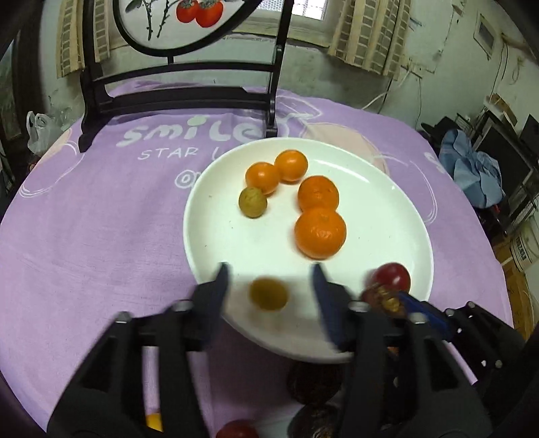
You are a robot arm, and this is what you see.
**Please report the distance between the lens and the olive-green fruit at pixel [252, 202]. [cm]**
19.1 cm

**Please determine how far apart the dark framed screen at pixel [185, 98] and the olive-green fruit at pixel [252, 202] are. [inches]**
9.7 in

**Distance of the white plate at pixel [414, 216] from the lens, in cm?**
20.9 cm

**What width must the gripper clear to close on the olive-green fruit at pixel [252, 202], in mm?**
27 mm

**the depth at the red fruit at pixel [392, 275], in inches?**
5.6 in

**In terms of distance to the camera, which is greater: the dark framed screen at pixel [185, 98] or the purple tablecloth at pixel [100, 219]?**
the dark framed screen

